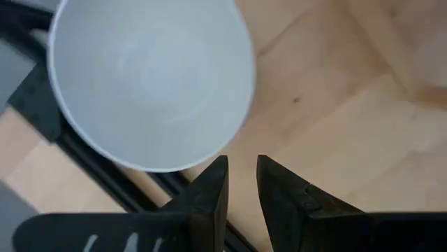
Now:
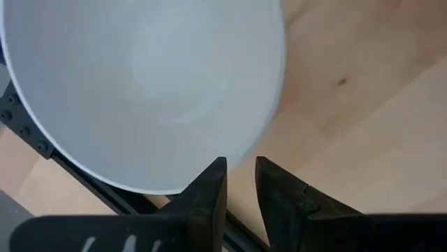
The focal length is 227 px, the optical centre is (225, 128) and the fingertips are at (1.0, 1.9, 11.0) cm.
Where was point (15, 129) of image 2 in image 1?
[27, 116]
